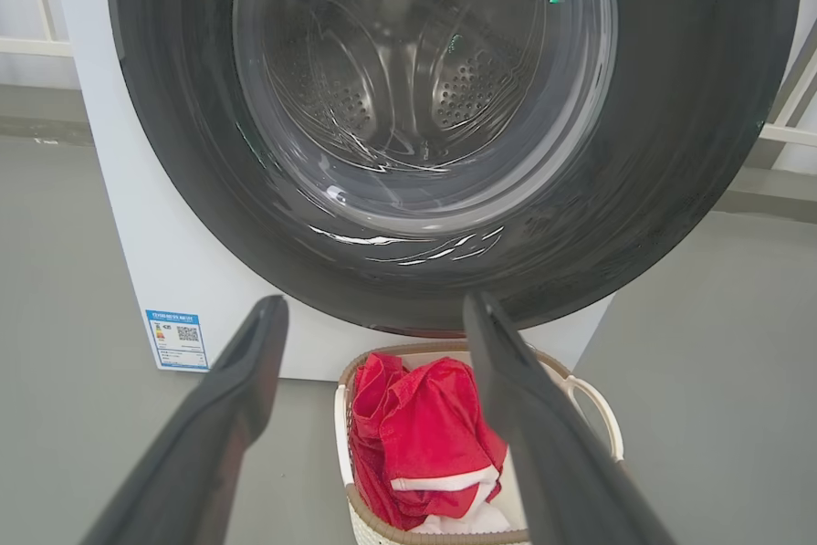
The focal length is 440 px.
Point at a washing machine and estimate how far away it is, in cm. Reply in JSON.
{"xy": [430, 106], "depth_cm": 47.5}
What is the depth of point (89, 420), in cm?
62.4
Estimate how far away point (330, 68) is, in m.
0.456
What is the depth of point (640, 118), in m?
0.363
